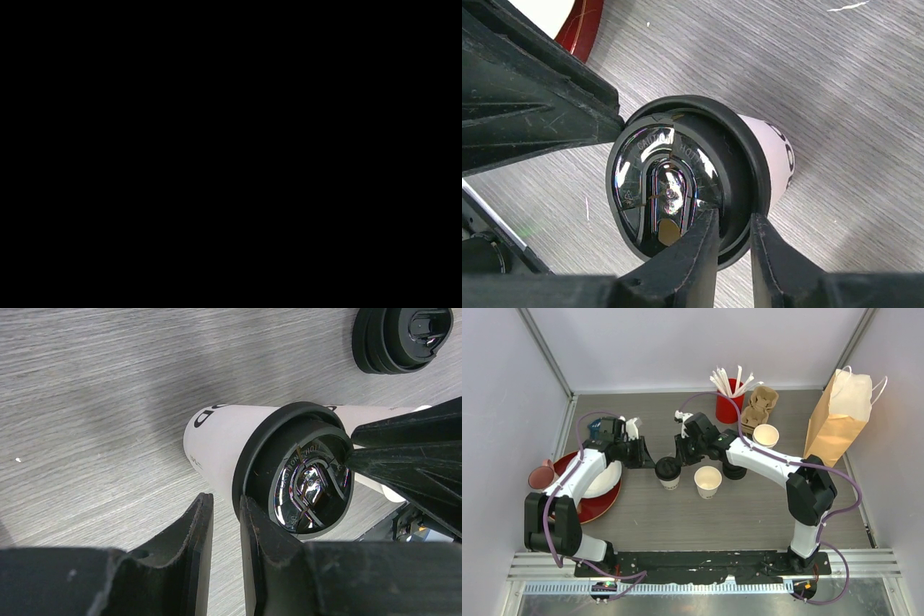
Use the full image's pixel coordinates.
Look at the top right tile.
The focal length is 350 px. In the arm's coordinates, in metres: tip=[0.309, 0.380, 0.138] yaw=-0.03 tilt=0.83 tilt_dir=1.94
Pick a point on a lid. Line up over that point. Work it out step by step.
Lid: pixel (658, 180)
Going straight down, the gripper lands at: (735, 220)
Offset right in the picture ≈ -0.038 m
Offset up in the picture ≈ 0.016 m
Picture right, in the arm's axes = (cos(yaw), sin(yaw)) = (cos(-0.03), sin(-0.03)) = (1.000, -0.030)
Picture up, in the arm's axes = (-sin(yaw), cos(yaw)) = (0.030, 1.000)
Move = offset right × picture right + offset up × picture up = -0.038 × (1.000, -0.030) + 0.016 × (0.030, 1.000) = (-0.038, 0.017) m
Target = tip + move = (0.309, 0.380) + (-0.038, 0.017) = (0.271, 0.397) m
Distance to move = √((-0.038)² + 0.017²) = 0.042 m
Lined up before the move (within 0.02 m)? 0.042 ≥ 0.02, so no
